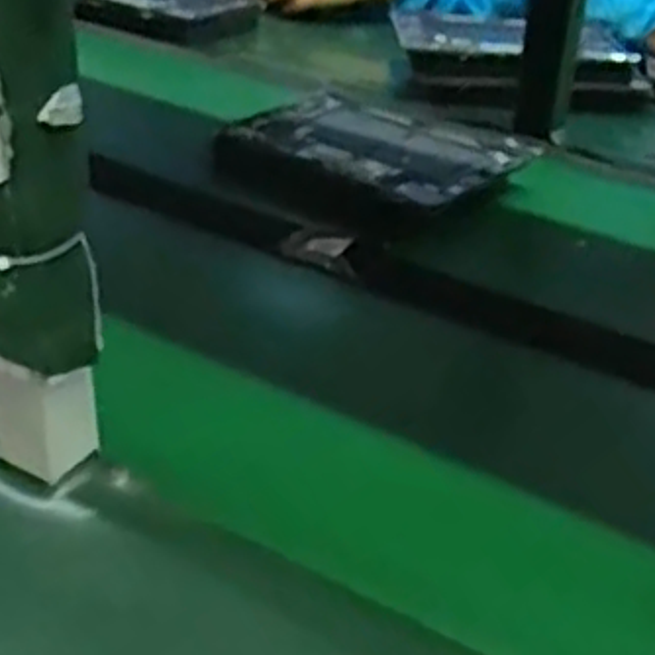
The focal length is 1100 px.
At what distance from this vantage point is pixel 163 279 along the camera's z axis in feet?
3.402

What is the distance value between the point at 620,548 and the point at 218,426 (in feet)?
0.806

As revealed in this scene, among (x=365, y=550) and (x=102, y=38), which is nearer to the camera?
(x=365, y=550)

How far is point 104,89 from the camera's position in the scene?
130.9 centimetres

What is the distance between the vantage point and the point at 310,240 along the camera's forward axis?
901mm

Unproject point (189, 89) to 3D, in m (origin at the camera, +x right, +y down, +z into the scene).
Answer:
(-0.169, -0.291, 1.368)

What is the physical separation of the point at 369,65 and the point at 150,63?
29.4 cm

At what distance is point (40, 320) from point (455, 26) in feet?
2.966

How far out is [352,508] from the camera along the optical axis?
64.7cm

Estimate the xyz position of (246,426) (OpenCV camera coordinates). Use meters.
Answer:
(-0.050, 0.060, 0.665)

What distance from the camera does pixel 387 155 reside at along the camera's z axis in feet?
3.348

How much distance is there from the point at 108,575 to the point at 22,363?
0.394 ft

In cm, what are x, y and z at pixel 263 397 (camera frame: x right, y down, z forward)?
(-3.9, 4.3, 67.2)

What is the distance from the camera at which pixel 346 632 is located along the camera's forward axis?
1.720 ft

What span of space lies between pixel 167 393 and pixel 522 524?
225 millimetres

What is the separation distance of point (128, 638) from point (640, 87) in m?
0.895

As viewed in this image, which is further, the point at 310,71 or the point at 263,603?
the point at 310,71

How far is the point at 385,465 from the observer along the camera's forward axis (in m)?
0.659

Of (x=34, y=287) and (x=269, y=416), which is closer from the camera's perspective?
(x=34, y=287)

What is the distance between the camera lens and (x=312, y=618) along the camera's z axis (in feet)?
1.732

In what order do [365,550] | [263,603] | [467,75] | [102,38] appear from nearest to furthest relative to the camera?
1. [263,603]
2. [365,550]
3. [467,75]
4. [102,38]

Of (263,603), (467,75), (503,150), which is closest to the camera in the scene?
(263,603)

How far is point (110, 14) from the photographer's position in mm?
1356
